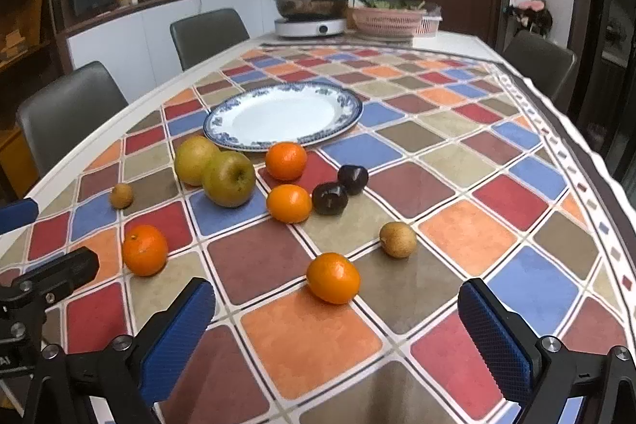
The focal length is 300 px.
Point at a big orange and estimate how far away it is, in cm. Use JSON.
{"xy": [284, 158], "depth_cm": 26.8}
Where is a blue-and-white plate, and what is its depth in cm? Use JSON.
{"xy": [306, 112], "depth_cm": 40.5}
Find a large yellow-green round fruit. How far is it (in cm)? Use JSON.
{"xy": [193, 154], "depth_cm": 26.1}
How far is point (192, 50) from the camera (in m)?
0.861
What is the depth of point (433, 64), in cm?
62.4
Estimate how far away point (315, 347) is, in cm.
16.1
